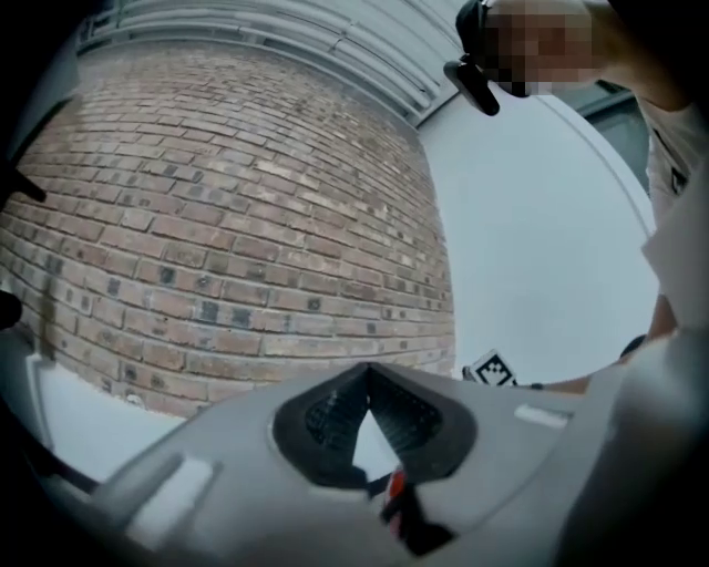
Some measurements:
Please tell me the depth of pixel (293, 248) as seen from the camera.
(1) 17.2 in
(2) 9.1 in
(1) 17.2 in
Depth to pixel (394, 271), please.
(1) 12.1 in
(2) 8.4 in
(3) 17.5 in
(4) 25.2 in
(4) 25.2 in
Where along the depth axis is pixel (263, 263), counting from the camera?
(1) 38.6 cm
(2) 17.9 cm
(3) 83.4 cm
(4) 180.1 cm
(1) 38.6 cm
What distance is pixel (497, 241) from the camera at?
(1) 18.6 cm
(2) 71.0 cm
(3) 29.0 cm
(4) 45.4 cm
(2) 71.0 cm
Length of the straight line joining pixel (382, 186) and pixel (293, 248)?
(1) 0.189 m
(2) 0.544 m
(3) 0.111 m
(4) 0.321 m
(2) 0.544 m
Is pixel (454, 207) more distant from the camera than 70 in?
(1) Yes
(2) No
(2) No
